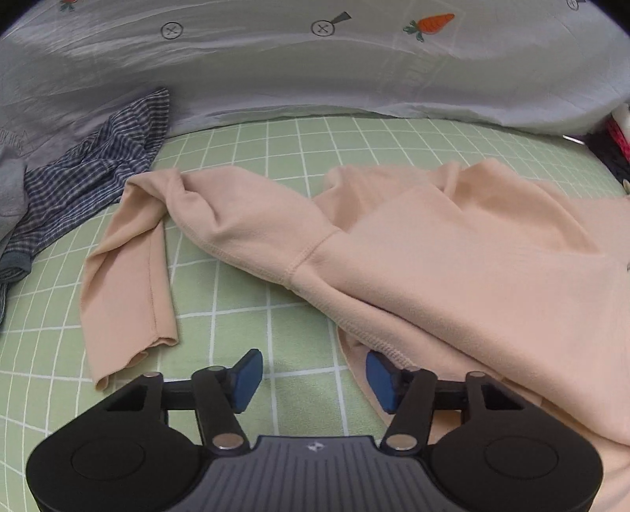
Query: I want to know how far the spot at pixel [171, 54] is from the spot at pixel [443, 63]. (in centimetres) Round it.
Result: The real-world distance between the spot at pixel [171, 54] and the spot at pixel [443, 63] is approximately 37 centimetres.
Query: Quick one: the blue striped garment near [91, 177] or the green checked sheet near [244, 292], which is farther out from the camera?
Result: Depth comparison of the green checked sheet near [244, 292] and the blue striped garment near [91, 177]: the farther is the blue striped garment.
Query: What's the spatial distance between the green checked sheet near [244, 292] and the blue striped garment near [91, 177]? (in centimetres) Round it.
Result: The straight-line distance between the green checked sheet near [244, 292] and the blue striped garment near [91, 177] is 27 centimetres.
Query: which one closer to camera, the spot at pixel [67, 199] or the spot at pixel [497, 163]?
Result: Weighing the spot at pixel [67, 199] against the spot at pixel [497, 163] for camera distance, the nearer is the spot at pixel [497, 163].
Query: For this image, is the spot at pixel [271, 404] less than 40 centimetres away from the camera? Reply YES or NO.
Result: YES
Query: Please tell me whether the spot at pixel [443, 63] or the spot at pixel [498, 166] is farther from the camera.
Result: When the spot at pixel [443, 63] and the spot at pixel [498, 166] are compared by camera distance, the farther is the spot at pixel [443, 63].
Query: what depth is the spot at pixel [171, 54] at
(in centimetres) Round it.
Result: The spot at pixel [171, 54] sits 26 centimetres from the camera.
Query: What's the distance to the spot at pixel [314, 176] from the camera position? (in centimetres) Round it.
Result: The distance from the camera to the spot at pixel [314, 176] comes out to 27 centimetres.
